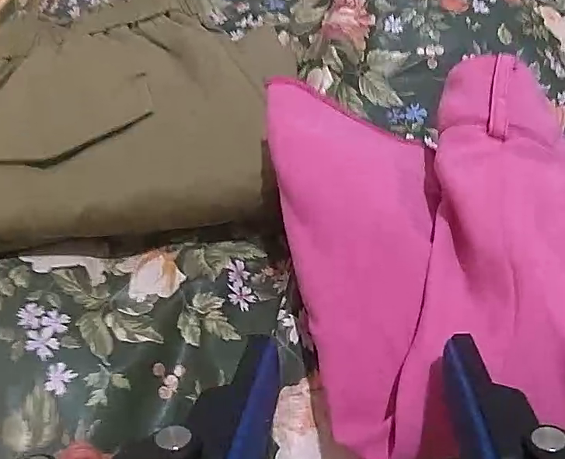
how far is it the surface at [311, 143] to the surface at [388, 384]
A) 4.9 cm B) 9.9 cm
-> B
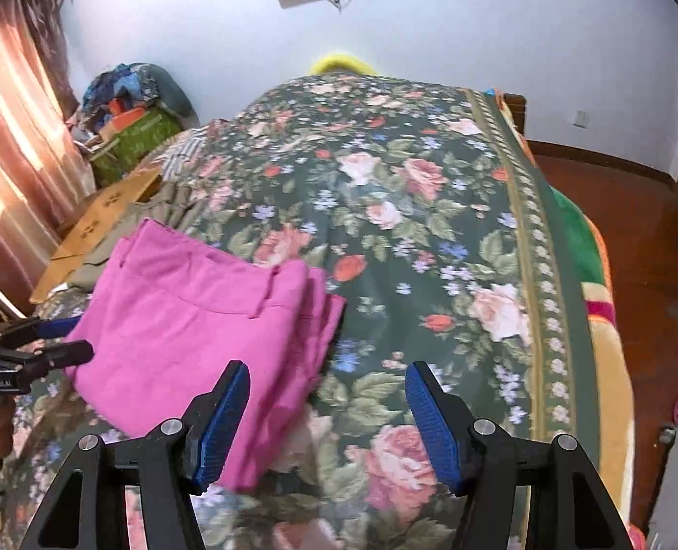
how far is it the surface at [274, 509] to the surface at [195, 356]
A) 10.4 cm B) 6.7 cm
-> A
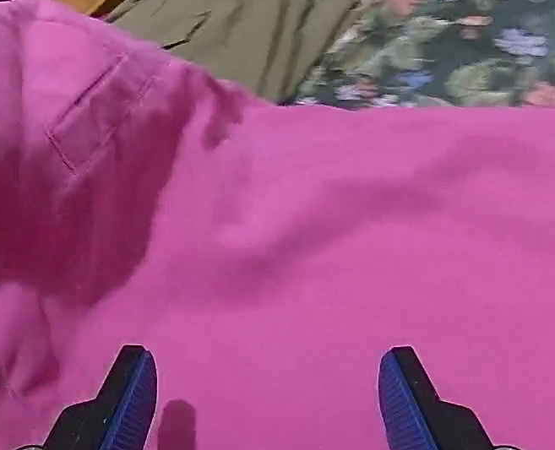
how far is it the surface at [459, 35] to the surface at [411, 42]
A) 3.3 cm B) 1.5 cm
-> A
